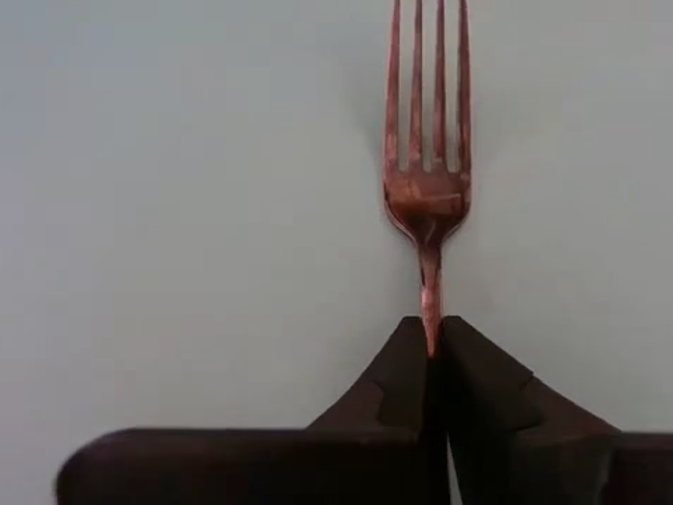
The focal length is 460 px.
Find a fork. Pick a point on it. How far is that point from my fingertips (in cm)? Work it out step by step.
Where the fingertips would meet: pixel (428, 336), depth ≈ 11.0 cm
Fork: pixel (425, 194), depth ≈ 11.1 cm
Ahead = object depth − fingertip depth = 11.1 − 11.0 = 0.1 cm
Right of the fingertips ≈ -0.1 cm
Down from the fingertips ≈ -3.4 cm
Total distance = √(ahead² + right² + down²) = √(0.1² + (-0.1)² + (-3.4)²) = 3.4 cm
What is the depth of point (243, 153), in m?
0.12
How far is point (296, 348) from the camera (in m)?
0.10
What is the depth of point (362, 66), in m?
0.13
